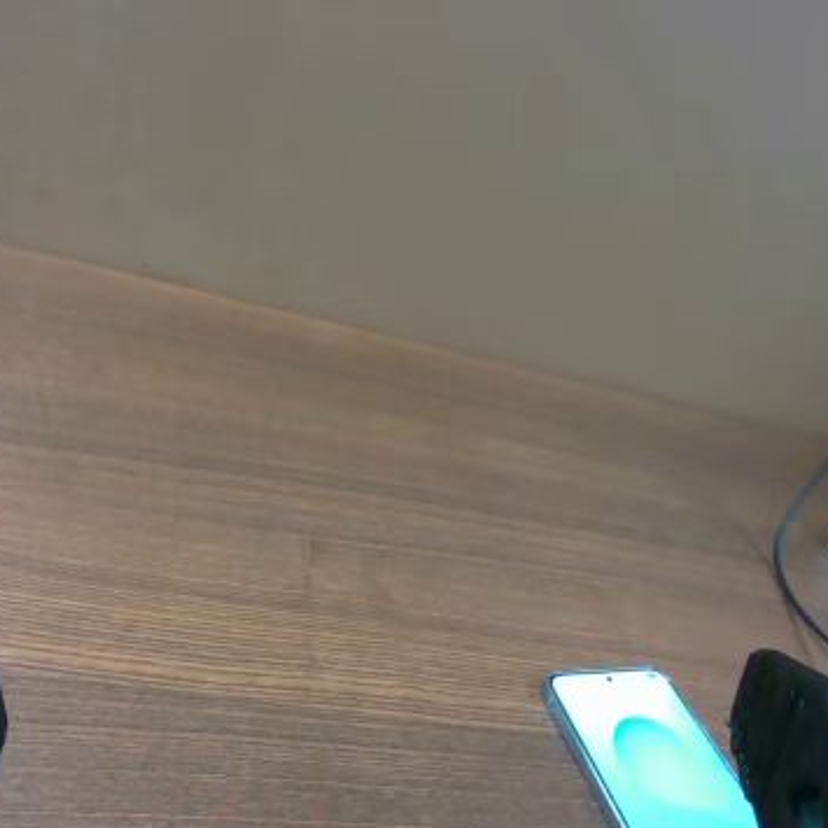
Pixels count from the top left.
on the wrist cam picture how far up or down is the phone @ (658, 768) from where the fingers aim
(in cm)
down: 19.7 centimetres

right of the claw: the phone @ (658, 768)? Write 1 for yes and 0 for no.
1

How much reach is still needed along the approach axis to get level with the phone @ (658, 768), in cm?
14.9 centimetres

